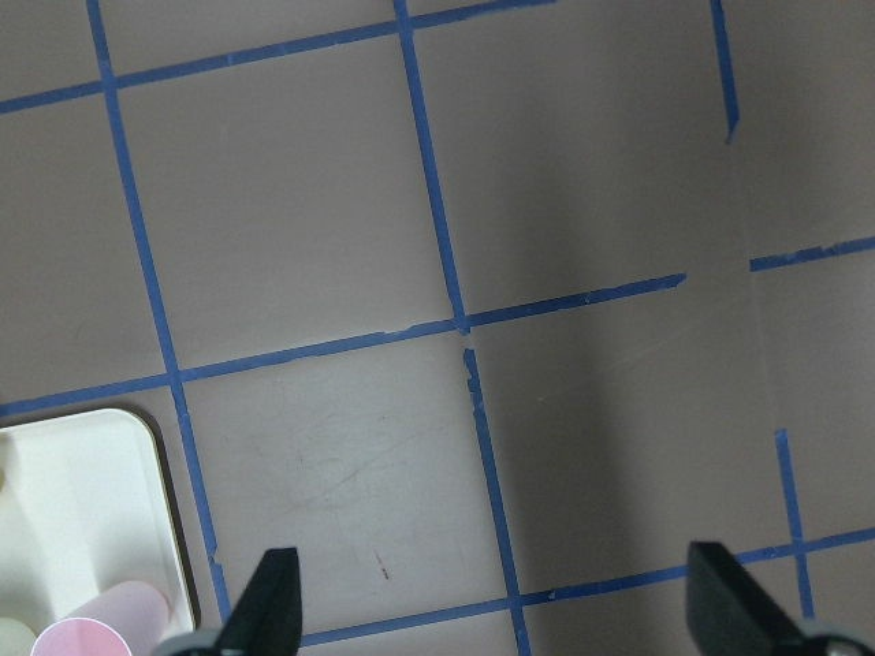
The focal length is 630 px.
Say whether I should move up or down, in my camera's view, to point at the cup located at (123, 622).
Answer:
It has to go down to point at the cup located at (123, 622).
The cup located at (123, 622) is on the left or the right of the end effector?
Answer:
I'd say left.
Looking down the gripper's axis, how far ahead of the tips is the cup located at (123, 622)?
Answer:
That'd be 11.1 inches.
